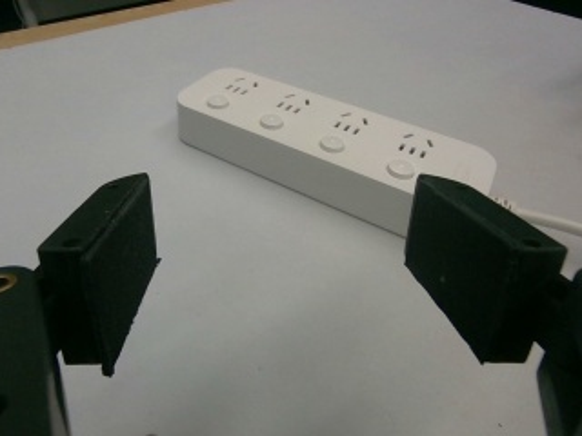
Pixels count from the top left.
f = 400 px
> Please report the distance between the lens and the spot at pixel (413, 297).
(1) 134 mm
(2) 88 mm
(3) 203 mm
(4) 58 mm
(3)
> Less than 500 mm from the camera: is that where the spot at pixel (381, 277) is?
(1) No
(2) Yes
(2)
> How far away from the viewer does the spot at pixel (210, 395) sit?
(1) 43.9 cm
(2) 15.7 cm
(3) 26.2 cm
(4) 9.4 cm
(2)
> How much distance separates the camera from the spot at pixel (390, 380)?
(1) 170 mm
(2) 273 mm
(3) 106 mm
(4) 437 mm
(1)
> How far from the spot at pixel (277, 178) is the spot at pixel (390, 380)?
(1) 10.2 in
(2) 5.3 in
(2)
